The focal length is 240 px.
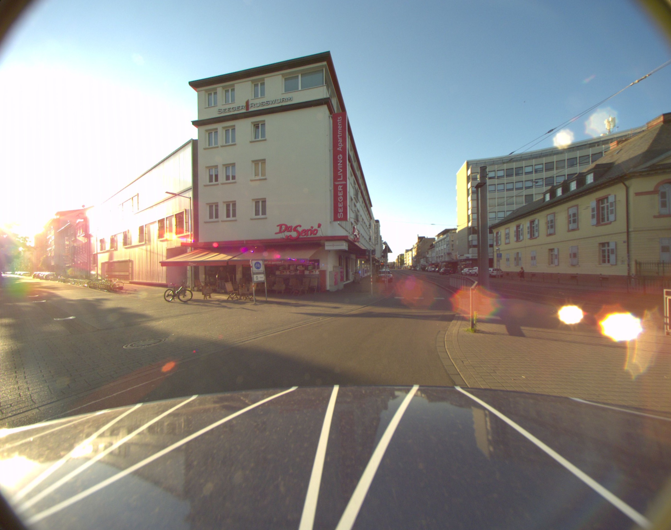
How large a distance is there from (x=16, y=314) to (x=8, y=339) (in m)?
6.46

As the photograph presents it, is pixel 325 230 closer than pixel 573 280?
Yes

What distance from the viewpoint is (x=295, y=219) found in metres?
16.3

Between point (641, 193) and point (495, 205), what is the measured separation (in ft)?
129

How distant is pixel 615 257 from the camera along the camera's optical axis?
801 inches

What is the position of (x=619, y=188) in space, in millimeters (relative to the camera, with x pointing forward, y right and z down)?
(19954, 23914, -6679)

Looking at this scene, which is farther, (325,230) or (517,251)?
(517,251)

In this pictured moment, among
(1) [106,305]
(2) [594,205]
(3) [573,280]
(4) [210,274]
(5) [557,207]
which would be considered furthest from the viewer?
(5) [557,207]

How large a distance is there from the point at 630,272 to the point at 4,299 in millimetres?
46510

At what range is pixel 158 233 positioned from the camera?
22505 millimetres

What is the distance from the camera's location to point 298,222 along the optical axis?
53.2 feet

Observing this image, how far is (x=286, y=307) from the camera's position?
10761 millimetres

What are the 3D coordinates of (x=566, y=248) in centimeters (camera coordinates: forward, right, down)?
(2600, 2536, -214)

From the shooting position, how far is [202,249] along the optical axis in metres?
17.9

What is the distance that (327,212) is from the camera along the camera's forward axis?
1579 cm

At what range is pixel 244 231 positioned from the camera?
17.2 metres

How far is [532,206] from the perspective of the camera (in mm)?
34223

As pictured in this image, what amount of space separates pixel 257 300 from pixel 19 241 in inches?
1394

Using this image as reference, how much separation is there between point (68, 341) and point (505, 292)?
19.5m

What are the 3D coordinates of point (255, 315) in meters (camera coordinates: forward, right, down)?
(8.94, -3.09, 1.83)

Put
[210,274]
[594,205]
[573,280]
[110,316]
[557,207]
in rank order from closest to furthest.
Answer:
1. [110,316]
2. [210,274]
3. [594,205]
4. [573,280]
5. [557,207]

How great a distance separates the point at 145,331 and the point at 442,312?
381 inches

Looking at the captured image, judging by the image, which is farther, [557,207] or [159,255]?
[557,207]
